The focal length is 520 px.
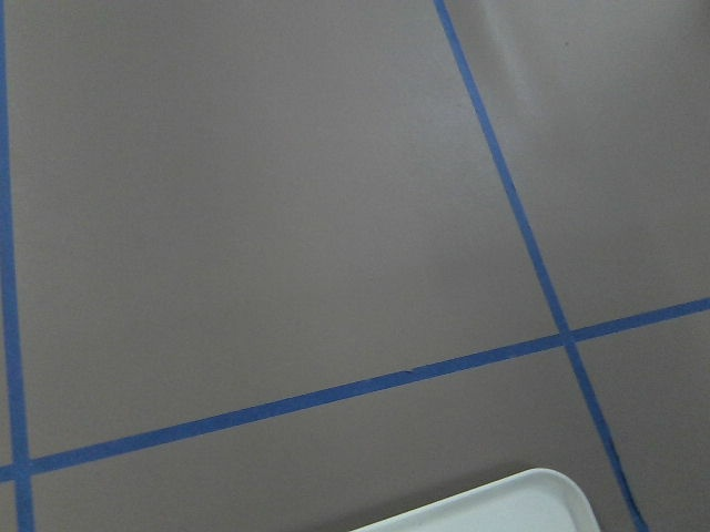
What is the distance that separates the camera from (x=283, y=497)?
13.55 inches

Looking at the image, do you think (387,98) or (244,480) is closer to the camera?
(244,480)

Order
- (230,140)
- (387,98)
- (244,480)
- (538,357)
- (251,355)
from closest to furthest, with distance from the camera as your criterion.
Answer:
1. (244,480)
2. (251,355)
3. (538,357)
4. (230,140)
5. (387,98)

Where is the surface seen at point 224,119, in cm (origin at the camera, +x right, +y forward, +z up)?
(-11.0, 43.3, 12.6)

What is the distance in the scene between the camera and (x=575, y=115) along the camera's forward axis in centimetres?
47.7

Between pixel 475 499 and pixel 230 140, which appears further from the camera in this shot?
pixel 230 140

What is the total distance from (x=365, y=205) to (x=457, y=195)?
3.13 inches

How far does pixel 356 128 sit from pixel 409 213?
0.090 m

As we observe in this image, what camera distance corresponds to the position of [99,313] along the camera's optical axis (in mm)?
370

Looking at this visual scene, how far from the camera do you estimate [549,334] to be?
1.325ft

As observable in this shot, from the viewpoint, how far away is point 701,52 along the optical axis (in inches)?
20.63

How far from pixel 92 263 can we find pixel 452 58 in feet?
1.176

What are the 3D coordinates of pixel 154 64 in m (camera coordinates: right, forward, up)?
(-0.173, 0.443, 0.176)

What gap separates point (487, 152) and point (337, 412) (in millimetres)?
257

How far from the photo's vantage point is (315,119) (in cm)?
44.3

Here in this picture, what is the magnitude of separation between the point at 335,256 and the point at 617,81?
0.332 metres

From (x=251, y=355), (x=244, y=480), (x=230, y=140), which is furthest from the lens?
(x=230, y=140)

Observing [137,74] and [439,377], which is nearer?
[439,377]

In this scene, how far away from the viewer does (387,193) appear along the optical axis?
1.405 ft

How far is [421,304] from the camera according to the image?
40.0 cm

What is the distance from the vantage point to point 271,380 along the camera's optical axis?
368 millimetres

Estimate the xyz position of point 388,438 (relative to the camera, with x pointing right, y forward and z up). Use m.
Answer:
(0.023, 0.364, -0.120)

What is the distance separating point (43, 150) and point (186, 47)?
0.487 feet
